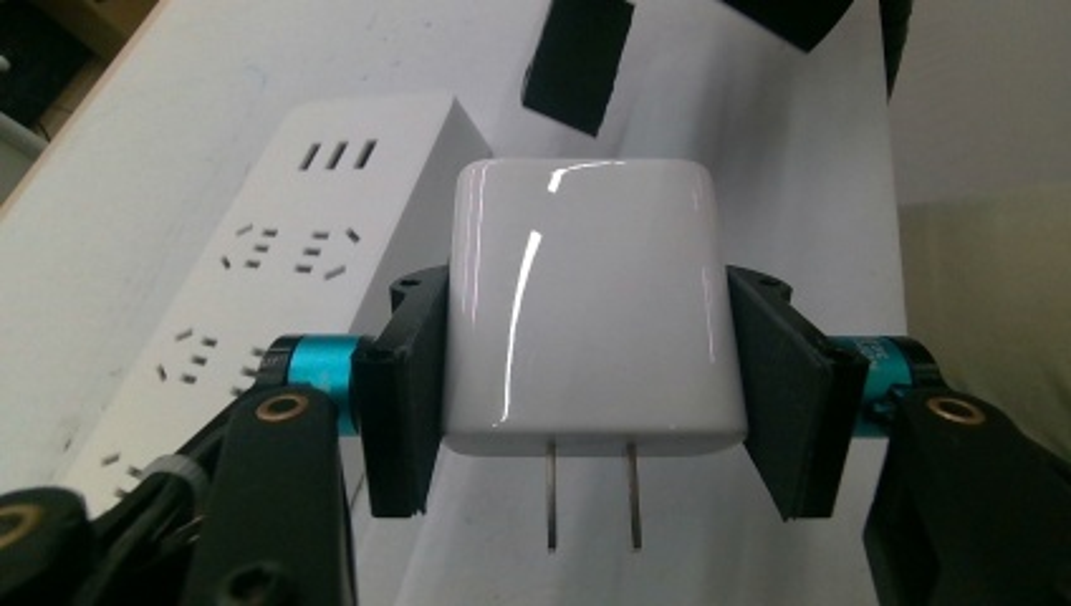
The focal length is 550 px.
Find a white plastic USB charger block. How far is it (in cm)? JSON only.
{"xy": [592, 372], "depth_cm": 7.8}
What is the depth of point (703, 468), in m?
0.133
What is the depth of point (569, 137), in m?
0.206
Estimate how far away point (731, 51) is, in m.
0.197
